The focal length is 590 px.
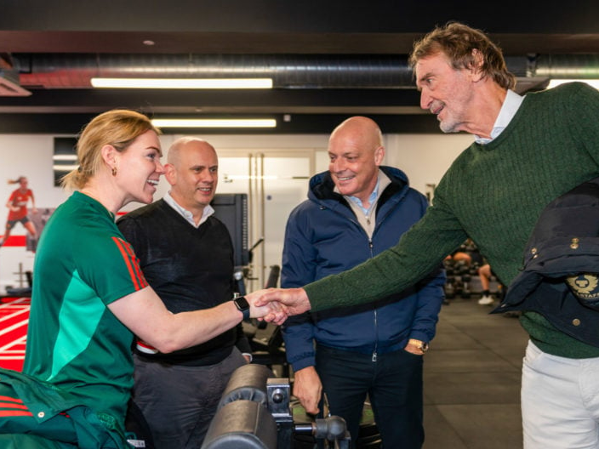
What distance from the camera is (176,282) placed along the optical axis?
252cm

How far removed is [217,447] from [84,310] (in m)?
0.65

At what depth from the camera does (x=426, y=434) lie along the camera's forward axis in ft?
12.8

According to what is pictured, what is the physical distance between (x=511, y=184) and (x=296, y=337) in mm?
1122

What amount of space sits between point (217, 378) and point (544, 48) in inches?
175

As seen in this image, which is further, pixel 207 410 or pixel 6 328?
pixel 6 328

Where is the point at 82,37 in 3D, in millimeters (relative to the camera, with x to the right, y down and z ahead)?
(-1811, -1562, 4926)

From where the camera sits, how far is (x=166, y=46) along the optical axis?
5235 millimetres

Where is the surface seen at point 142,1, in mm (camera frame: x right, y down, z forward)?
(-1266, -1801, 4749)

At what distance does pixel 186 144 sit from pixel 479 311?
714cm

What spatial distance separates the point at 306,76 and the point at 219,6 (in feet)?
6.18

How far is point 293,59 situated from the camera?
651 centimetres

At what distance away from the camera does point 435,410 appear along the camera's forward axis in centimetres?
443

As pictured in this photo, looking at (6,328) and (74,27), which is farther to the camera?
(6,328)

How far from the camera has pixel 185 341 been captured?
1.57 m

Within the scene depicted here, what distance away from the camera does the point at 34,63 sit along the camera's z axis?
6606 millimetres

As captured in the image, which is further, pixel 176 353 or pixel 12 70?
pixel 12 70

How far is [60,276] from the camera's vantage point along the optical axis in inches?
54.4

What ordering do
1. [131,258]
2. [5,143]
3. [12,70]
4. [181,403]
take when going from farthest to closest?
[5,143] > [12,70] > [181,403] > [131,258]

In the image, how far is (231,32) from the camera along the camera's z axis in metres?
4.80

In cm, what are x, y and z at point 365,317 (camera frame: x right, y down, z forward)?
(26, 37, 232)

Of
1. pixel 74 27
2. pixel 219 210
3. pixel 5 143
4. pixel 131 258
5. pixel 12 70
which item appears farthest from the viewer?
pixel 5 143

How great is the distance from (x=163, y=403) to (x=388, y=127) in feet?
27.9
